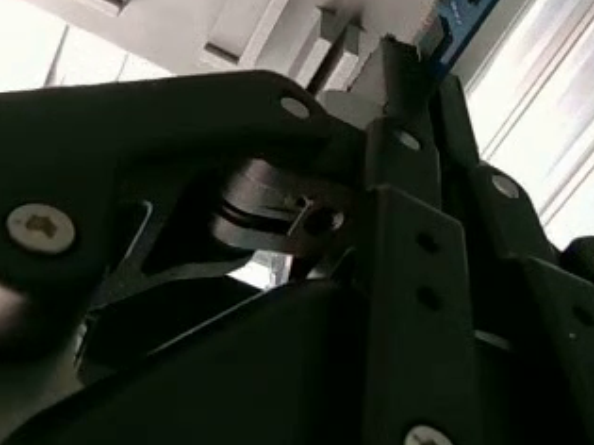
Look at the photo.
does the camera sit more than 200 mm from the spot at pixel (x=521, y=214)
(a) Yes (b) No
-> b
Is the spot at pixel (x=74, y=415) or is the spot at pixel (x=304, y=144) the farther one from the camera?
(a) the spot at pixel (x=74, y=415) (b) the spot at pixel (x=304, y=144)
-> b
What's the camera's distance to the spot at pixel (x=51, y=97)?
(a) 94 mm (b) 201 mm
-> a
